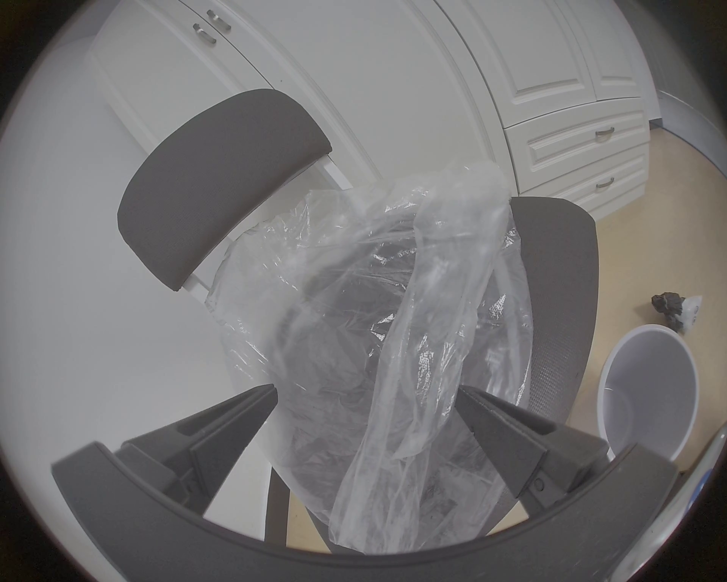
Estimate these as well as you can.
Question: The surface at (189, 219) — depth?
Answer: 0.224 meters.

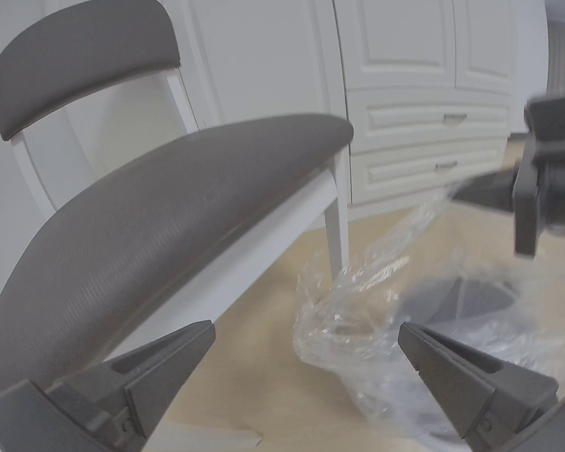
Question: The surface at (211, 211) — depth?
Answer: 0.100 meters.

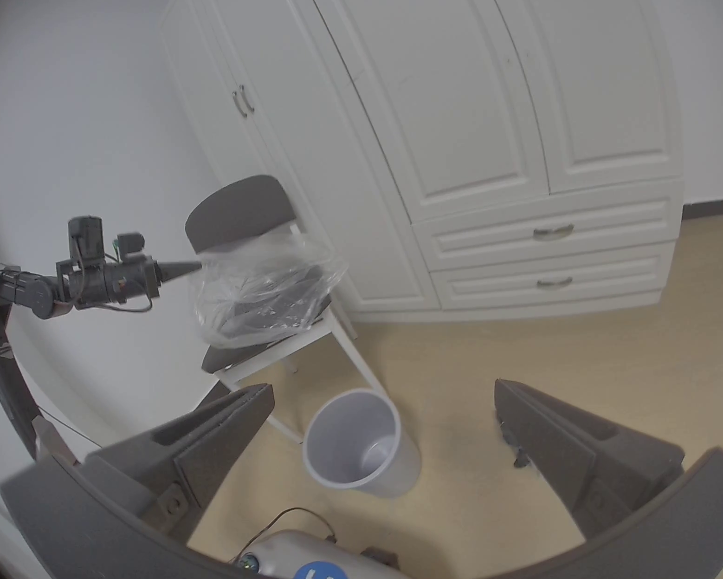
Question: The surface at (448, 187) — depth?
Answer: 0.584 meters.

